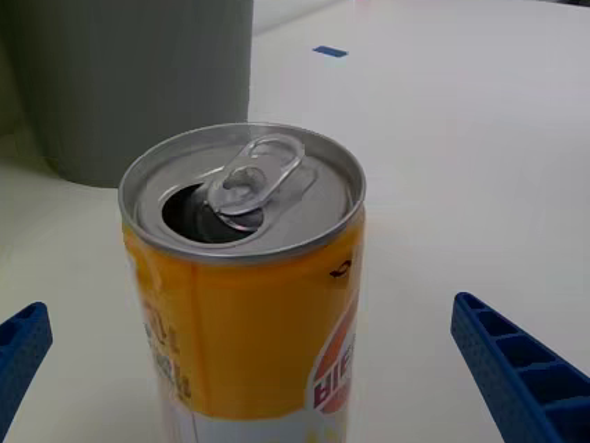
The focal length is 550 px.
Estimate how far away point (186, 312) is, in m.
0.103
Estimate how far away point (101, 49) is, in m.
0.308
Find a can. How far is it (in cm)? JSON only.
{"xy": [248, 344], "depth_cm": 10.4}
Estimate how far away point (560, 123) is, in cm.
42.3
